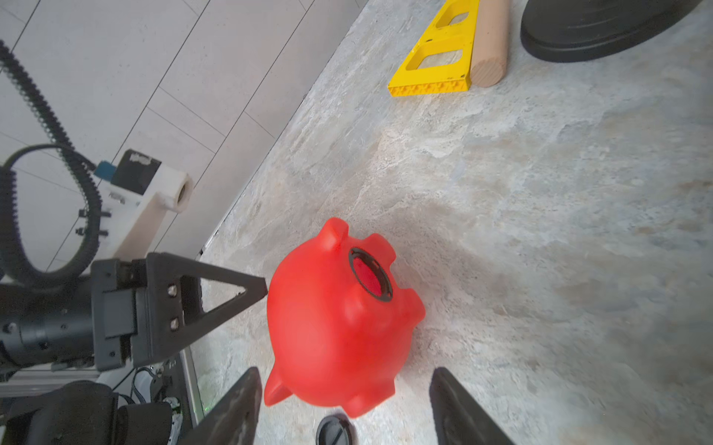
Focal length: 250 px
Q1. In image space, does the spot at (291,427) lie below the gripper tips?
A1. Yes.

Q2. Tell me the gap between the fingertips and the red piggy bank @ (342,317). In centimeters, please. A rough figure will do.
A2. approx 5 cm

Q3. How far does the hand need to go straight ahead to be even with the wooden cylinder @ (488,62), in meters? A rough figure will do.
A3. 0.22 m along the approach axis.

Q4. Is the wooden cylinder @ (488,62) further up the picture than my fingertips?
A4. Yes.

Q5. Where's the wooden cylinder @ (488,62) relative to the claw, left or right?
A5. Right.

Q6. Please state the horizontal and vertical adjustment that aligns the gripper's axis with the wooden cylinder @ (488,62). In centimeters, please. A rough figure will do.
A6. Move the gripper 13 cm to the right and 12 cm up.

